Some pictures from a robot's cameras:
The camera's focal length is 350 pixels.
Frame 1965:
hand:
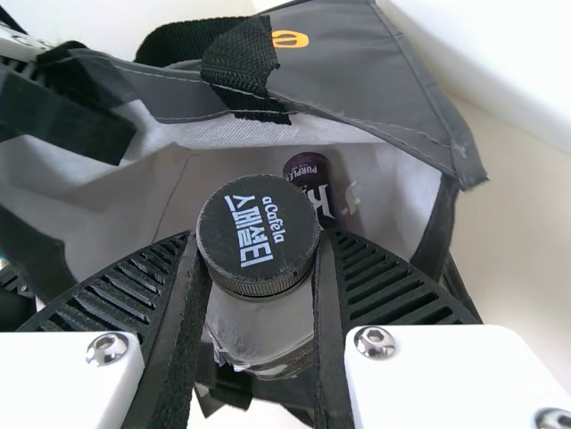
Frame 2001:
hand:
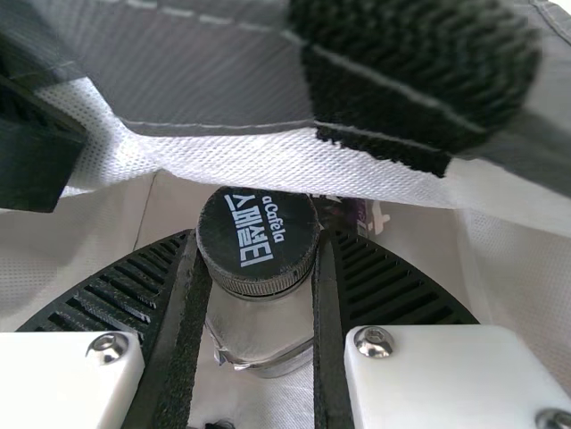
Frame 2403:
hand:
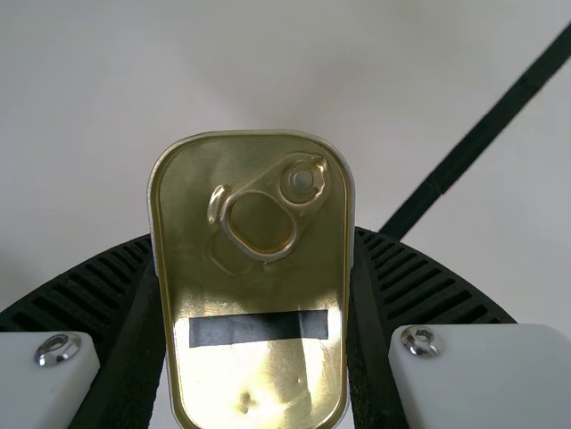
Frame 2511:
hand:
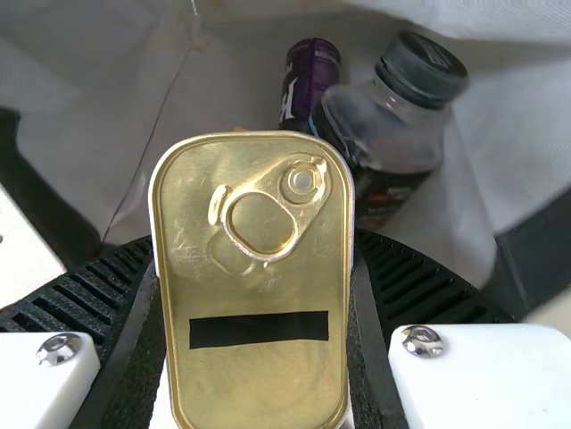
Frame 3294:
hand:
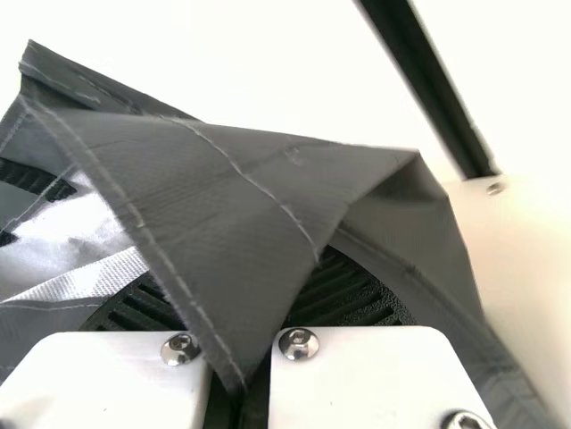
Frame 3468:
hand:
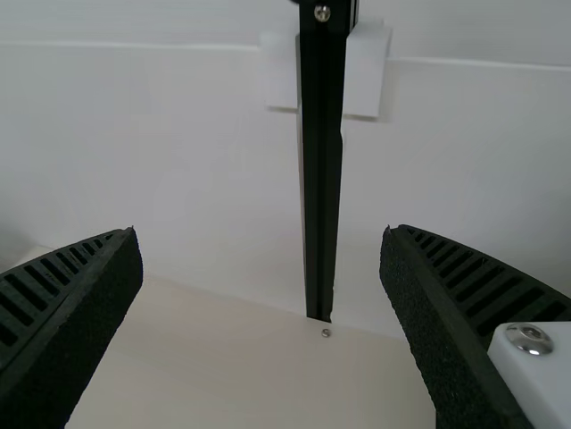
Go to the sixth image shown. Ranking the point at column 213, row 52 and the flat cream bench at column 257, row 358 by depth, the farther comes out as the flat cream bench at column 257, row 358.
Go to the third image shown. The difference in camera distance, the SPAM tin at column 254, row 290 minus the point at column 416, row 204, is -169 mm.
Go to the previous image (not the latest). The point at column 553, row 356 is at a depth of 296 mm.
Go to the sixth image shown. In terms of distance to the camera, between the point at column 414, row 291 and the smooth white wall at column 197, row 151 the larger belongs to the smooth white wall at column 197, row 151.
